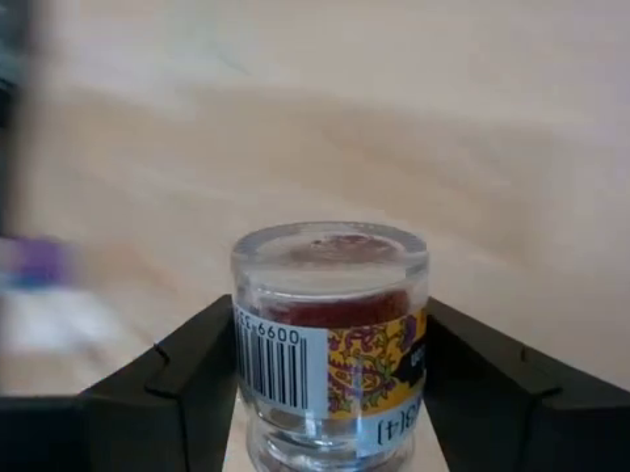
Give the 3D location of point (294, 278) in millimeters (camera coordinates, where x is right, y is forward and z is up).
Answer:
(-4, 78, -8)

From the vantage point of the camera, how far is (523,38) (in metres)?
0.159

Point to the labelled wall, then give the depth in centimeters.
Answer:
(252,367), 8.1 centimeters

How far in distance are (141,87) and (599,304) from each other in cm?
30.9

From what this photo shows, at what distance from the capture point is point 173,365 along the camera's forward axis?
0.066 m

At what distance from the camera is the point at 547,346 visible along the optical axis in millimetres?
152

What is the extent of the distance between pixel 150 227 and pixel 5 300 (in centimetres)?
33.0

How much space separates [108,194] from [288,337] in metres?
0.315

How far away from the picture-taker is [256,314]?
78mm

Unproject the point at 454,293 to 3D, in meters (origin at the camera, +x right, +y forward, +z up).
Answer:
(0.055, 0.172, -0.023)

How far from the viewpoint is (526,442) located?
6.2 cm

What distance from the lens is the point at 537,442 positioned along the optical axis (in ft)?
0.198

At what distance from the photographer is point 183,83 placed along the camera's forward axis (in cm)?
28.0

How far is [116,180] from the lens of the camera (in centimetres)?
33.0

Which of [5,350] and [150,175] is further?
[5,350]

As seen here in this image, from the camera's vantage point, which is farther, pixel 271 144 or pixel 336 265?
pixel 271 144

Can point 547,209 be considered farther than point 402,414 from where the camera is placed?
Yes

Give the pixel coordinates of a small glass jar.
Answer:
(328, 344)

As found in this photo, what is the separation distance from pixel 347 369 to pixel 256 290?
2.2cm
